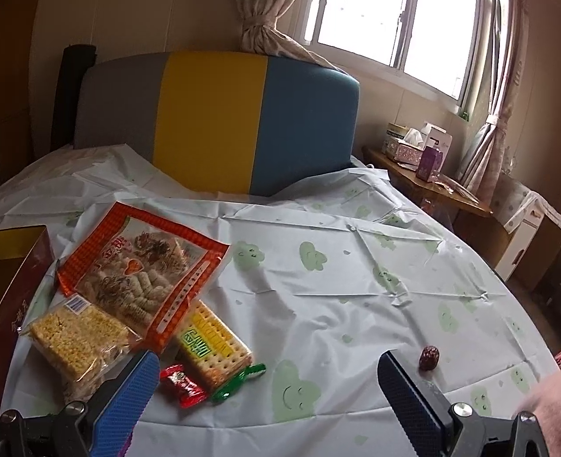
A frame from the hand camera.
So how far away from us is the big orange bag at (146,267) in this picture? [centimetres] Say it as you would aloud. twenty-seven centimetres
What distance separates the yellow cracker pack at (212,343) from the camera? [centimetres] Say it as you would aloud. twenty-three centimetres
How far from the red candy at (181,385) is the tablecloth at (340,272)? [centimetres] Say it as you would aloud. twenty-seven centimetres
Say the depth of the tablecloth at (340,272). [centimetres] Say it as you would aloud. thirty-nine centimetres
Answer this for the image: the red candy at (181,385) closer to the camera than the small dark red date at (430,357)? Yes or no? yes
